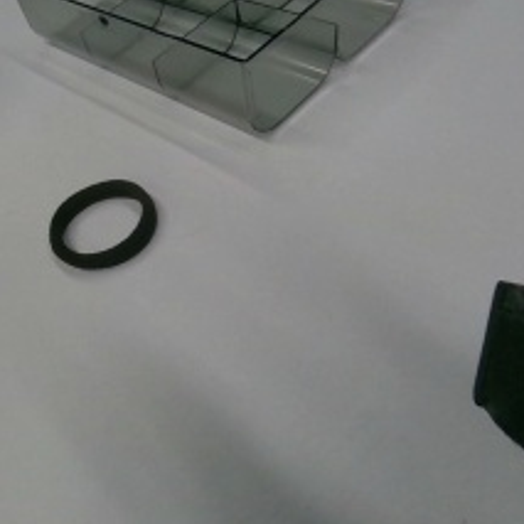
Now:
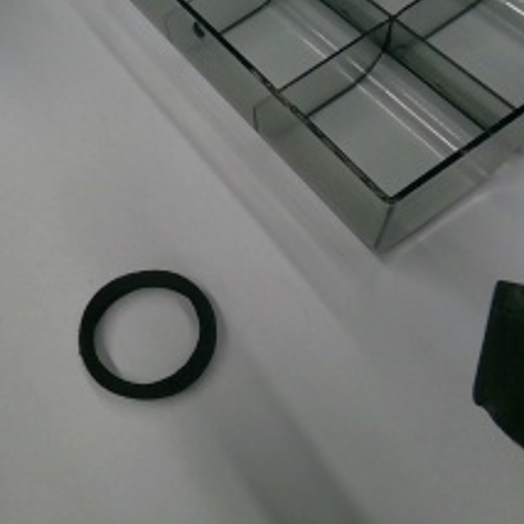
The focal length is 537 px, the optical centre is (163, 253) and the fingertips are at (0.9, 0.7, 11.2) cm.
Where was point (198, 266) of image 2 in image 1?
[135, 176]
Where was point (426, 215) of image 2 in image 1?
[287, 104]
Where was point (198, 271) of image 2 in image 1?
[135, 178]
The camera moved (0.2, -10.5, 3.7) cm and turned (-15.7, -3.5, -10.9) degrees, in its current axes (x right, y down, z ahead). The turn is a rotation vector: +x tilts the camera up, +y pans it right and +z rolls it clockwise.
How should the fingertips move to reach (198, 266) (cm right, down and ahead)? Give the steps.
Same point in image 1: (135, 176)
Lens distortion: small
Without the rotation = (135, 176) rotated by (15.7, 3.5, 10.9) degrees = (198, 15)
Disparity in y = 15 − 266 = -251 px
Pixels from centre = 15 − 253 = -238 px
Depth = (focal length × move down − pixels from centre × move ahead) ÷ disparity = (537 × (-10.5) − (-238) × 3.7) ÷ (-251) = (-5638.5 − (-880.6)) ÷ (-251) = -4757.9 ÷ (-251) = 19.0 cm
Right of the camera = (x − centre x) × depth ÷ focal length = (198 − 163) × 19.0 ÷ 537 = 1.2 cm
Down from the camera = (y − centre y) × depth ÷ focal length = (266 − 253) × 19.0 ÷ 537 = 0.5 cm
Offset = (right, down, depth) − fingertips = (1.2, 0.5, 19.0) − (0.9, 0.7, 11.2) = (0.3, -0.2, 7.8) cm
Would the fingertips close on that exact spot? no
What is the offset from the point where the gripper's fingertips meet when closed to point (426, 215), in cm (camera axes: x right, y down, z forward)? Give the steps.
Same point in image 1: (287, 104)
Lens distortion: small
Without the rotation = (287, 104) rotated by (15.7, 3.5, 10.9) degrees = (384, -41)
Disparity in y = -41 − 215 = -256 px
Pixels from centre = -41 − 253 = -294 px
Depth = (focal length × move down − pixels from centre × move ahead) ÷ disparity = (537 × (-10.5) − (-294) × 3.7) ÷ (-256) = (-5638.5 − (-1087.8)) ÷ (-256) = -4550.7 ÷ (-256) = 17.8 cm
Right of the camera = (x − centre x) × depth ÷ focal length = (426 − 163) × 17.8 ÷ 537 = 8.7 cm
Down from the camera = (y − centre y) × depth ÷ focal length = (215 − 253) × 17.8 ÷ 537 = -1.3 cm
Offset = (right, down, depth) − fingertips = (8.7, -1.3, 17.8) − (0.9, 0.7, 11.2) = (7.8, -2.0, 6.6) cm
Would the fingertips close on that exact spot? no
